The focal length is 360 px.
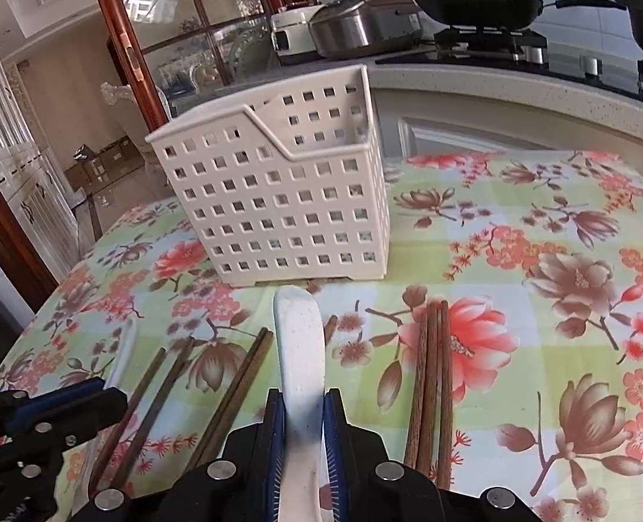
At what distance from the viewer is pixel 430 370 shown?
196 mm

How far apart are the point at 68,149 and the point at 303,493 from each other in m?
6.045

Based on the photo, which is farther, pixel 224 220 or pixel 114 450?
pixel 224 220

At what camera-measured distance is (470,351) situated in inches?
8.01

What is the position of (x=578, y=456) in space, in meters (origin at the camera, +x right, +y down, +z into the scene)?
(0.136, 0.093, 0.131)

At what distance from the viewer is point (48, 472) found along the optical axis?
0.082 metres

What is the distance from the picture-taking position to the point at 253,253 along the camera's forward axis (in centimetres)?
27.9

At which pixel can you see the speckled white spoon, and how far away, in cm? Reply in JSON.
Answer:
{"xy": [297, 454], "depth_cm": 11.3}

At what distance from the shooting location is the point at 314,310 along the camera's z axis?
0.124 metres

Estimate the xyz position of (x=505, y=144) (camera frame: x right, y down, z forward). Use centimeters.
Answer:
(30.5, -20.2, 52.5)

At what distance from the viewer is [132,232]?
48.8 centimetres

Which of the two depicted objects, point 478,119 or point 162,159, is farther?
point 478,119

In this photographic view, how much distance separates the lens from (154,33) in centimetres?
112.3

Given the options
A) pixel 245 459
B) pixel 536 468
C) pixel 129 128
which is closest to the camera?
pixel 245 459

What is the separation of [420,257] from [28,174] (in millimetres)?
2611

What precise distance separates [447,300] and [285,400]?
0.156 metres

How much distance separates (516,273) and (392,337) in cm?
11.2

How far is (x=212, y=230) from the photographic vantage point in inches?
10.64
